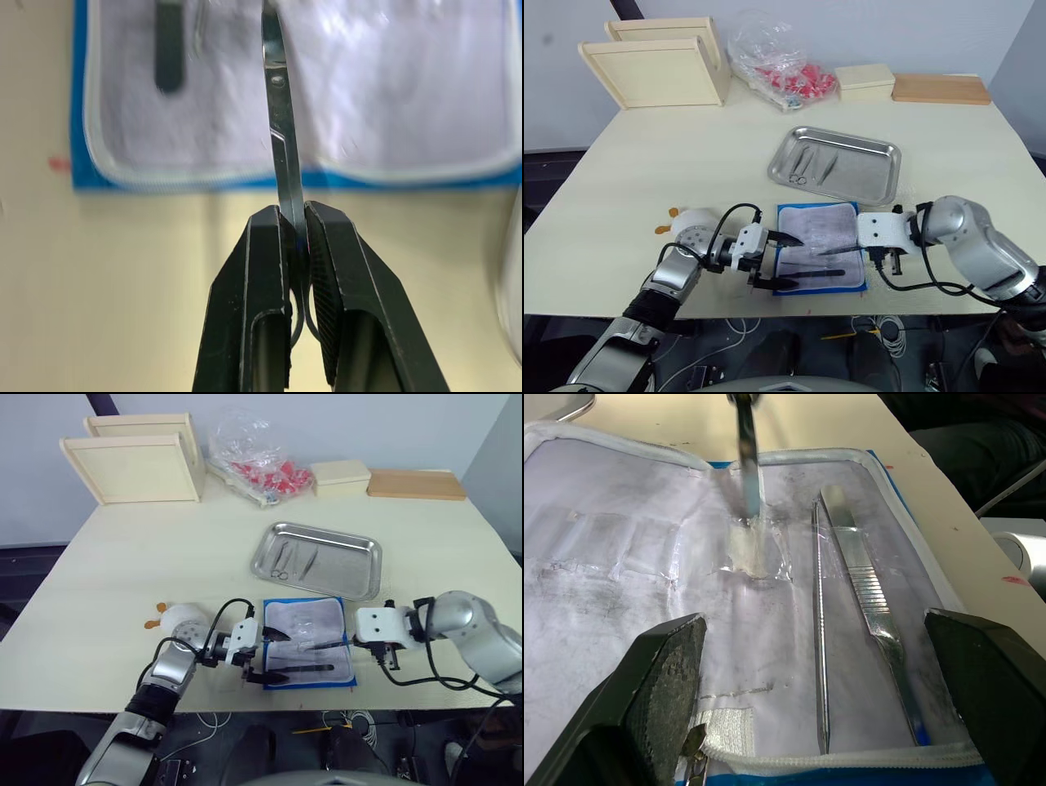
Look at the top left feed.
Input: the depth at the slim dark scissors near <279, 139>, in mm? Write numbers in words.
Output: One hundred twelve millimetres.
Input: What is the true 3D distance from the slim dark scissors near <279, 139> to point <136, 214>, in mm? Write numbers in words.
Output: Sixty-four millimetres.
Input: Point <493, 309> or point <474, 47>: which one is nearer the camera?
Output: Point <474, 47>.
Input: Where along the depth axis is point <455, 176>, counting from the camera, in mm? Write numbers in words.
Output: One hundred thirty-one millimetres.
